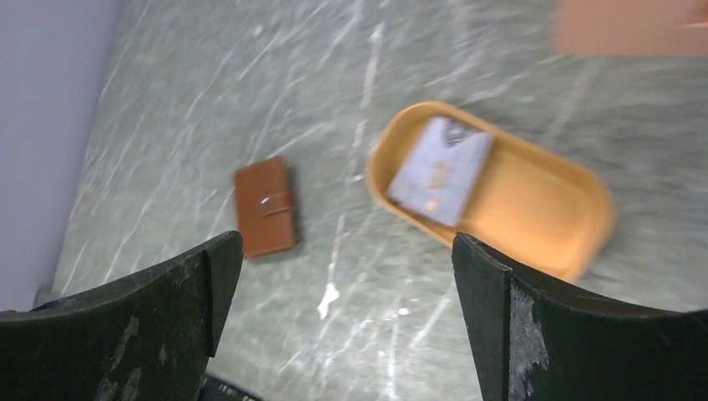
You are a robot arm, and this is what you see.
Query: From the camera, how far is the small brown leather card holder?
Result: 40.6 cm
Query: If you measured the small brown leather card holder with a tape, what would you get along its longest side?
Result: 10.5 cm
